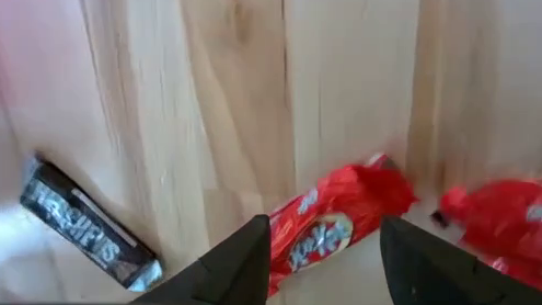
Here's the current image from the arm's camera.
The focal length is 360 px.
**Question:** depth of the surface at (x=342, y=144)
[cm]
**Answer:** 13.6cm.

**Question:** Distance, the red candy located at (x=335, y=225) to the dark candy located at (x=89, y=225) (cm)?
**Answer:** 12.2cm.

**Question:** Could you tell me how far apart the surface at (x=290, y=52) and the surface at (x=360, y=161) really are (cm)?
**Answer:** 4.9cm.

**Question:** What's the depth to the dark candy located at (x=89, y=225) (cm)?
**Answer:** 17.7cm.

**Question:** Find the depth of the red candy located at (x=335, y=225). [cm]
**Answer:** 13.3cm.

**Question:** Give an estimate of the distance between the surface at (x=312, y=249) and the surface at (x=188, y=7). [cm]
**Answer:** 10.4cm.

